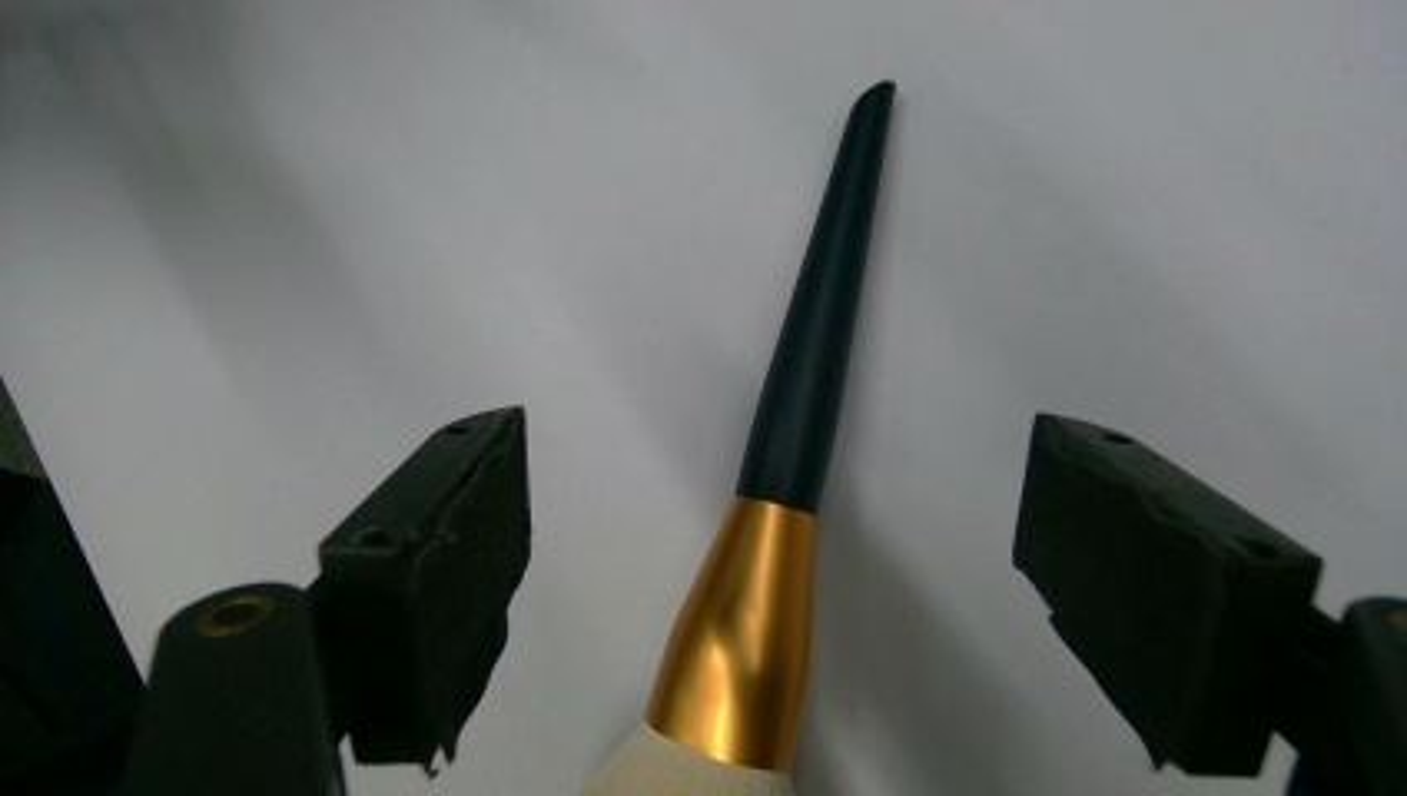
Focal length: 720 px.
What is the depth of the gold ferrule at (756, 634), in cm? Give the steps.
Real span ≈ 2.5 cm
Edges: (679, 617), (808, 646)
Span in pixels = √((808 − 679)² + (646 − 617)²) = 132 px
Depth = focal length × real span ÷ span in pixels = 720 × 2.5 ÷ 132 = 13.6 cm
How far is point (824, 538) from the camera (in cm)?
15.3
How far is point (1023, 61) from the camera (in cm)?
16.5
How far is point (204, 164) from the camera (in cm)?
20.4
